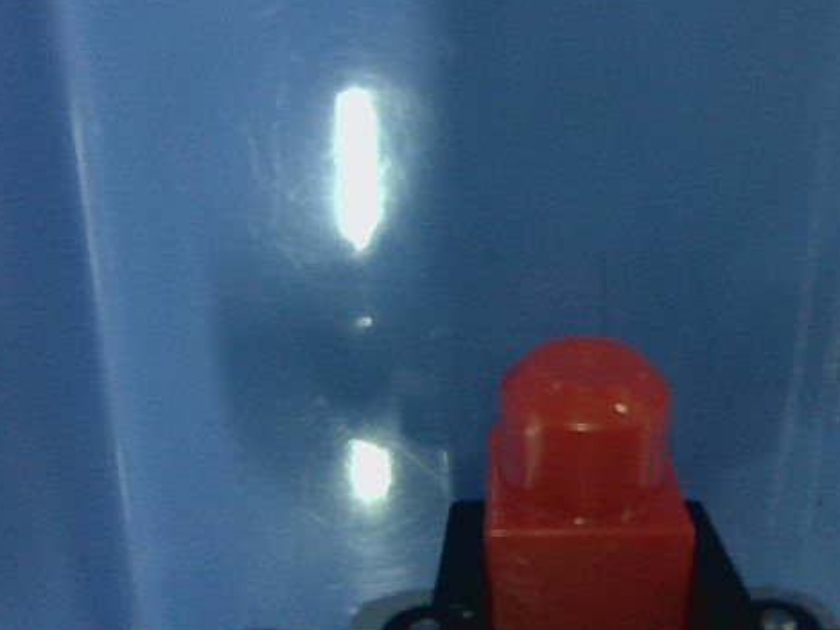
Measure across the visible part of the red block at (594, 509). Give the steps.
Actual size ~ 3.0 cm
Edge pixels: (487, 509), (684, 509)
Size in the image = 684 - 487 = 197 px
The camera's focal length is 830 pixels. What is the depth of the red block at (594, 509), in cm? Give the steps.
Distance = focal length * actual size / size in the image = 830 * 3.0 / 197 = 12.6 cm
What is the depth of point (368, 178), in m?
0.136
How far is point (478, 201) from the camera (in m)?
0.139
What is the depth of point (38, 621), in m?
0.139
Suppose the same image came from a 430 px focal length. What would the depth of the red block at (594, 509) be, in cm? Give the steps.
Distance = focal length * actual size / size in the image = 430 * 3.0 / 197 = 6.5 cm
